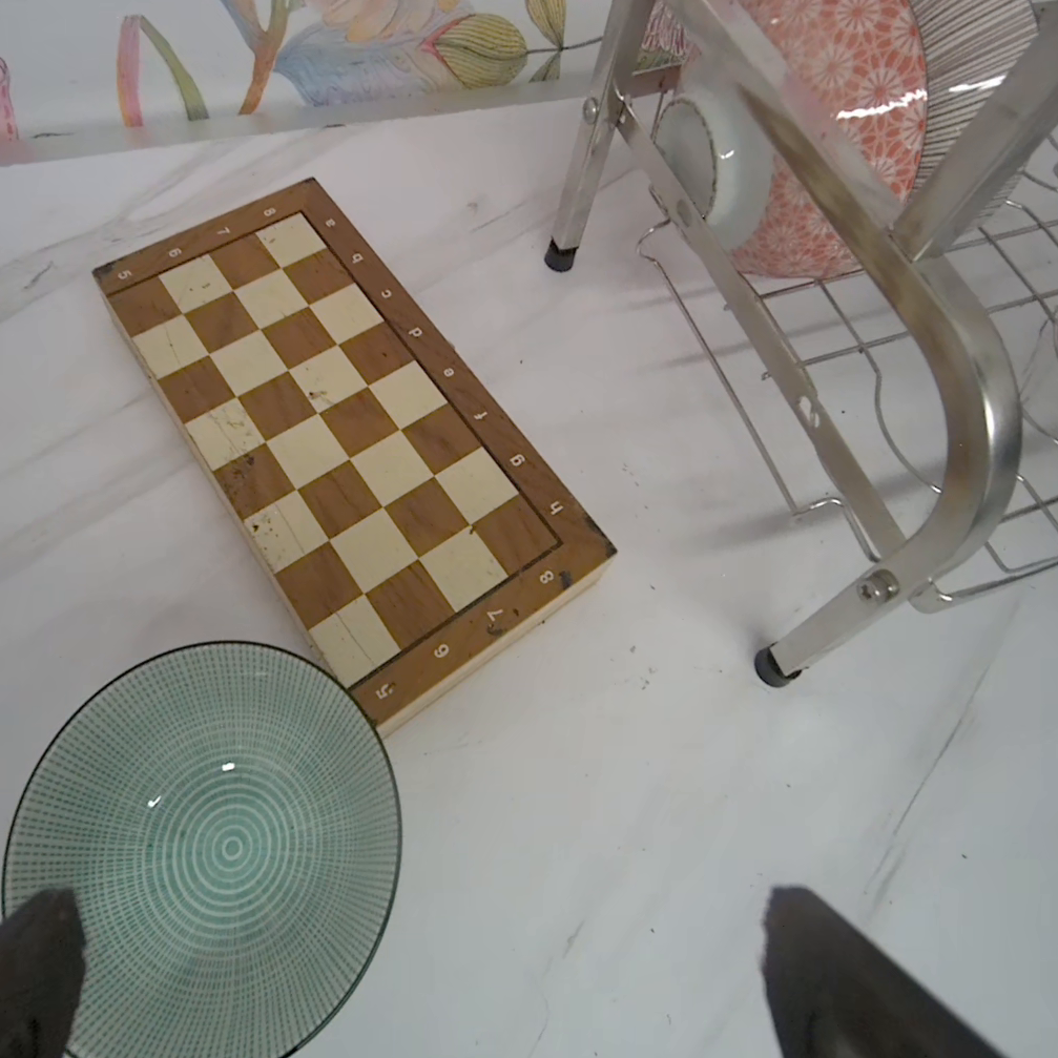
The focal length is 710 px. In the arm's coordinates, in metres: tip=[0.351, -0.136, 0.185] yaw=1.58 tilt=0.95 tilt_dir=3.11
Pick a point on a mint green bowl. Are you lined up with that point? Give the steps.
Mint green bowl: pixel (207, 808)
Spot straight below the gripper: (394, 934)
Error right in the picture: about -0.067 m
Error up in the picture: about 0.039 m
Picture right, in the arm's axes = (cos(yaw), sin(yaw)) = (cos(1.58), sin(1.58)) = (-0.009, 1.000)
Picture up, in the arm's axes = (-sin(yaw), cos(yaw)) = (-1.000, -0.009)
Move = error right * picture right + error up * picture up = -0.067 * (-0.009, 1.000) + 0.039 * (-1.000, -0.009) = (-0.038, -0.067) m
Target = tip + move = (0.351, -0.136) + (-0.038, -0.067) = (0.313, -0.203) m
Distance to move = sqrt((-0.038)^2 + (-0.067)^2) = 0.077 m
Lined up (within 0.02 m)? 0.077 >= 0.02, so no
